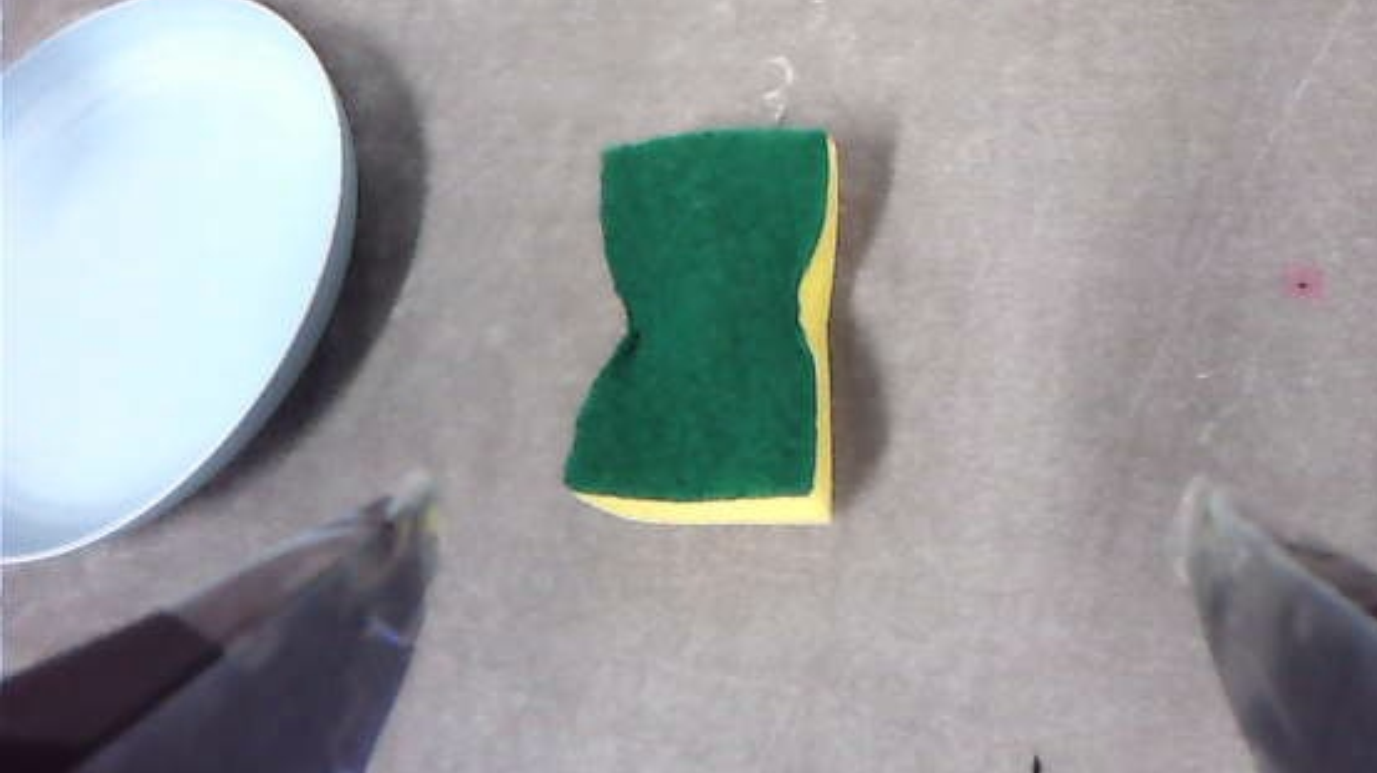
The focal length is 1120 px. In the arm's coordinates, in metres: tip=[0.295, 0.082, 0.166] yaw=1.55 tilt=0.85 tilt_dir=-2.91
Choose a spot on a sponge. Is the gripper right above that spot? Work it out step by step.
Sponge: at (796, 508)
Going straight down, the gripper lands at: (980, 671)
Error right in the picture ~ -0.040 m
Error up in the picture ~ 0.036 m
Picture right, in the arm's axes = (cos(yaw), sin(yaw)) = (cos(1.55), sin(1.55)) = (0.021, 1.000)
Picture up, in the arm's axes = (-sin(yaw), cos(yaw)) = (-1.000, 0.021)
Move = error right * picture right + error up * picture up = -0.040 * (0.021, 1.000) + 0.036 * (-1.000, 0.021) = (-0.037, -0.039) m
New position = tip + move = (0.295, 0.082) + (-0.037, -0.039) = (0.258, 0.043) m
Length of the move = sqrt((-0.037)**2 + (-0.039)**2) = 0.054 m
Lined up (within 0.02 m)? 0.054 >= 0.02, so no
